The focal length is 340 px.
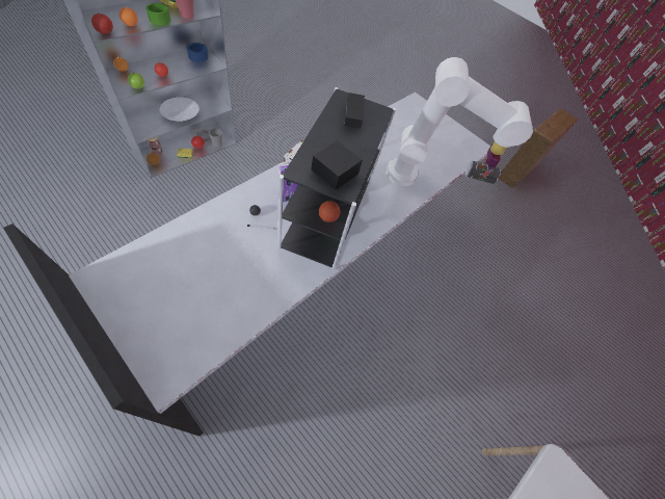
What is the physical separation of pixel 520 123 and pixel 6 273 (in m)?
2.359

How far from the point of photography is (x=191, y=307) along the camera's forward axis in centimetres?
105.3

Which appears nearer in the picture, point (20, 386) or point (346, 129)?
point (346, 129)

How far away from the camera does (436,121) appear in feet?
3.957

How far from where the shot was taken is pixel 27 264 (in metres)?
0.786

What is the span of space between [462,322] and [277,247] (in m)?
1.236

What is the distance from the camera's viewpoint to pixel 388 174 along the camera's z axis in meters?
1.456

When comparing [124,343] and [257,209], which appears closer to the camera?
[124,343]

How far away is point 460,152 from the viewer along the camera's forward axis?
1632 mm

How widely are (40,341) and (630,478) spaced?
2818 millimetres

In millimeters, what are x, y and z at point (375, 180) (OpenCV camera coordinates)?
(183, -294, 1451)

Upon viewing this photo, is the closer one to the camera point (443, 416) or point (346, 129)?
point (346, 129)

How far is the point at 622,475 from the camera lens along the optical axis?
1620 millimetres

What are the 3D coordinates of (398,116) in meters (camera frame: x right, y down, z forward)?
(0.329, -0.661, 1.703)

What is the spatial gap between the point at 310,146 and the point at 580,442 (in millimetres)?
1908

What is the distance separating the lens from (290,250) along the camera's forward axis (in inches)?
47.34

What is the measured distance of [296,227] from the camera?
4.124 feet

